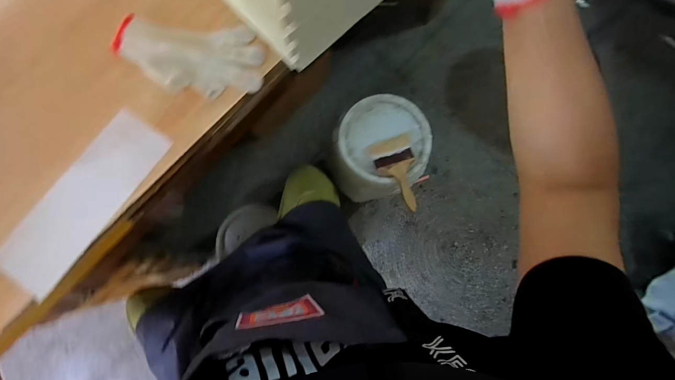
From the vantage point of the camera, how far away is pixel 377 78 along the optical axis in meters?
1.32

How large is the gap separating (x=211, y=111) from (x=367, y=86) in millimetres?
974

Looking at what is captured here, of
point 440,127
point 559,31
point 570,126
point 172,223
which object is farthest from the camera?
point 440,127

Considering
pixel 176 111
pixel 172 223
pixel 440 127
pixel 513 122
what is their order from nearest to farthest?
1. pixel 513 122
2. pixel 176 111
3. pixel 172 223
4. pixel 440 127

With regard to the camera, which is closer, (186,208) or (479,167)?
(186,208)

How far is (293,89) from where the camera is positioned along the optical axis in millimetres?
1201

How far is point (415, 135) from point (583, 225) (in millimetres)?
589

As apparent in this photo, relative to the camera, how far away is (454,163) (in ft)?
4.15

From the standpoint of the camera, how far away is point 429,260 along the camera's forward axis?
48.24 inches

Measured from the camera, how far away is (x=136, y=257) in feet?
2.39

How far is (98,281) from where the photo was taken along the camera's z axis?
2.047 ft

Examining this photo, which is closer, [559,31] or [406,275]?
[559,31]

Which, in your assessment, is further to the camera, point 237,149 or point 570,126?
point 237,149

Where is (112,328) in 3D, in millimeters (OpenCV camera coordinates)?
(-857, 529, 1161)

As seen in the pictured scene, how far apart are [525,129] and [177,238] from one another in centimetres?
113.0

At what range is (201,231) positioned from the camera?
1156 millimetres

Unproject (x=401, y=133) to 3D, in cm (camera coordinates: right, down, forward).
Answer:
(17.3, -15.4, 82.9)

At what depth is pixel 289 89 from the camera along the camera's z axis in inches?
47.44

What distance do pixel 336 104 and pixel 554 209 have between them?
104.7cm

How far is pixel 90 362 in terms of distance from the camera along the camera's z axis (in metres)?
1.13

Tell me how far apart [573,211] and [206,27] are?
1.686ft

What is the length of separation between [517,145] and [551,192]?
0.06 m

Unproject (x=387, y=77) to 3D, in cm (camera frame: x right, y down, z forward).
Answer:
(22.0, -49.7, 134.2)
